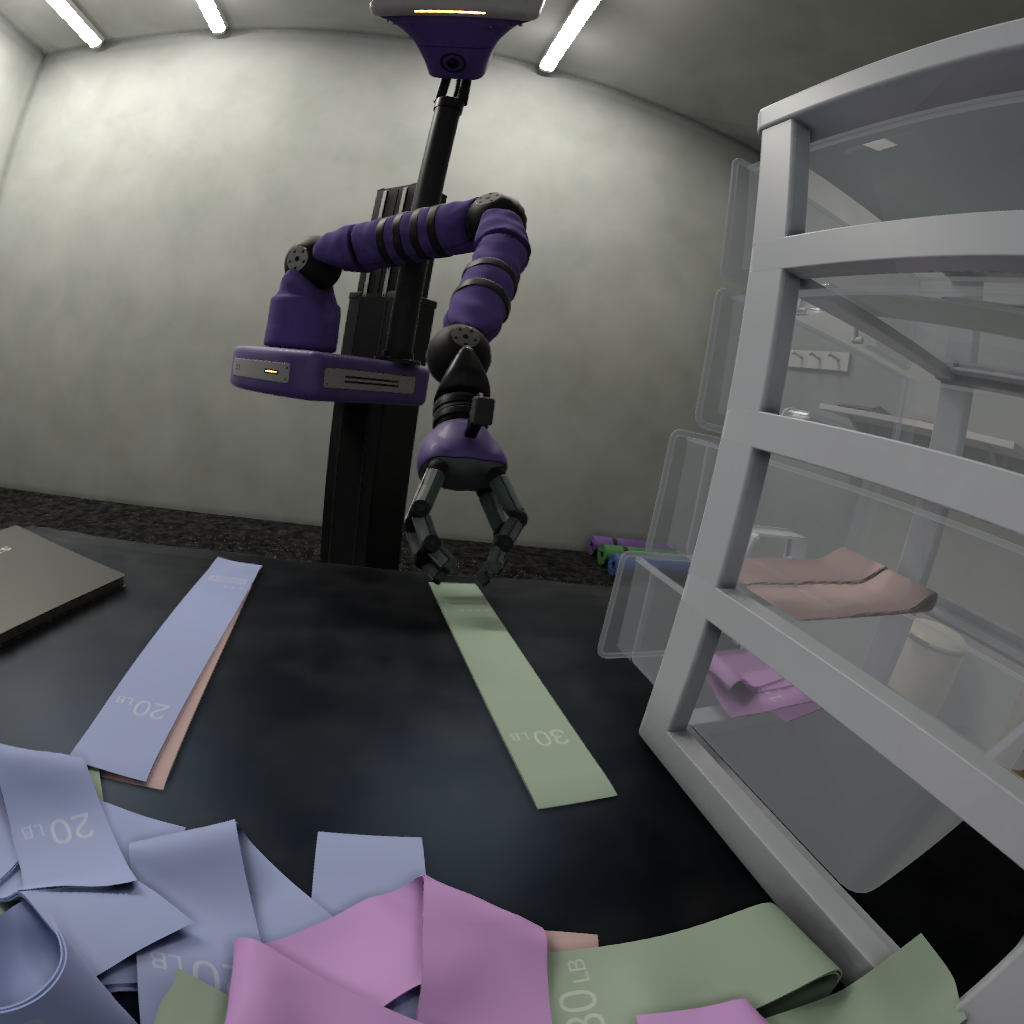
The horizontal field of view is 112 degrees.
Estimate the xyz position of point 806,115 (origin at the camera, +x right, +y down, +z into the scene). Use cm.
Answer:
(16.6, -22.3, 20.1)

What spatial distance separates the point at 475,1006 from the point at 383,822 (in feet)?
0.363

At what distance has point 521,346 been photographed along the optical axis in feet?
8.109

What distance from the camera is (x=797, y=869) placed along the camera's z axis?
18.5cm

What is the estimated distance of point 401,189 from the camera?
0.963m

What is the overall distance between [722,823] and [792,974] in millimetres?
107

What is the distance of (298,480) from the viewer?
2.398 meters

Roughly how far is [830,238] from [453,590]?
0.438 metres

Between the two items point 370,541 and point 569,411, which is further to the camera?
point 569,411

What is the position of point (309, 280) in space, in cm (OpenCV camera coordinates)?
(-37.0, -42.3, 84.3)

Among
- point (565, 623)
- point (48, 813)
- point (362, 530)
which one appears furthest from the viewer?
point (362, 530)

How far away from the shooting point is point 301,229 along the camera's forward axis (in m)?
2.073

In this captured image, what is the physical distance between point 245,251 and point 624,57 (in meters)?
2.074

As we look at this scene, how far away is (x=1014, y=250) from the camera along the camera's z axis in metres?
0.109

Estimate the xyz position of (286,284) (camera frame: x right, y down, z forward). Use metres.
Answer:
(-0.410, -0.414, 0.830)

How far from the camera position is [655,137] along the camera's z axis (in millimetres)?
2292

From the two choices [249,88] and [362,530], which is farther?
[249,88]

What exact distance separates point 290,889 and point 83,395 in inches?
113.31

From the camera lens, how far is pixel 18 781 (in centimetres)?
14.1

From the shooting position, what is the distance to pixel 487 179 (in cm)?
219.8

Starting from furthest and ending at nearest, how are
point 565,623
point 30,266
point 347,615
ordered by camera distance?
1. point 30,266
2. point 565,623
3. point 347,615

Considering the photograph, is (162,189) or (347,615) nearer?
(347,615)

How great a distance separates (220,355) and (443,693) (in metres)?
2.405
